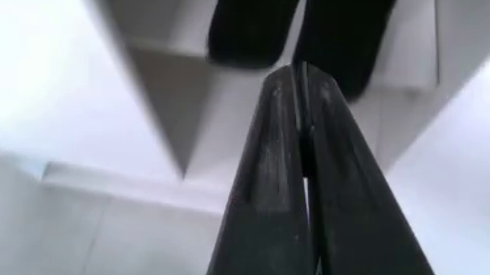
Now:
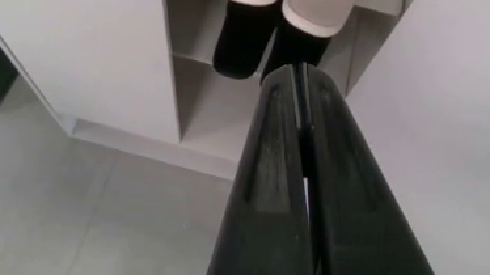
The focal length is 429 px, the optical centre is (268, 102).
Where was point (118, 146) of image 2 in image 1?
[104, 188]
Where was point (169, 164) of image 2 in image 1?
[173, 207]
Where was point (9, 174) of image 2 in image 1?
out of view
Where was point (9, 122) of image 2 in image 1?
out of view
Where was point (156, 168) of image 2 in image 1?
[156, 214]
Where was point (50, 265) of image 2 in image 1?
out of view
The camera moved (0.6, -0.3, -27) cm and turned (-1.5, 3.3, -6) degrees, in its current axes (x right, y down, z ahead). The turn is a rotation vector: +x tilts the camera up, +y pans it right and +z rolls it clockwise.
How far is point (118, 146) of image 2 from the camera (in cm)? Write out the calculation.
Match in image 1: (104, 188)
Lens distortion: small
Corrected for the turn = (104, 188) rotated by (1.5, -3.3, 6) degrees = (68, 159)
Parallax in x = 68 − 118 = -50 px
Pixels from centre = 68 − 268 = -200 px
Depth = (focal length × move right − pixels from centre × move ahead) ÷ parallax = (429 × 0.6 − (-200) × (-27)) ÷ (-50) = (257.4 − 5400) ÷ (-50) = -5142.6 ÷ (-50) = 102.9 cm
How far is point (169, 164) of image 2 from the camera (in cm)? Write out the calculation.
Match in image 1: (173, 207)
Lens distortion: small
Corrected for the turn = (173, 207) rotated by (1.5, -3.3, 6) degrees = (137, 185)
Parallax in x = 137 − 169 = -32 px
Pixels from centre = 137 − 268 = -131 px
Depth = (focal length × move right − pixels from centre × move ahead) ÷ parallax = (429 × 0.6 − (-131) × (-27)) ÷ (-32) = (257.4 − 3537) ÷ (-32) = -3279.6 ÷ (-32) = 102.5 cm
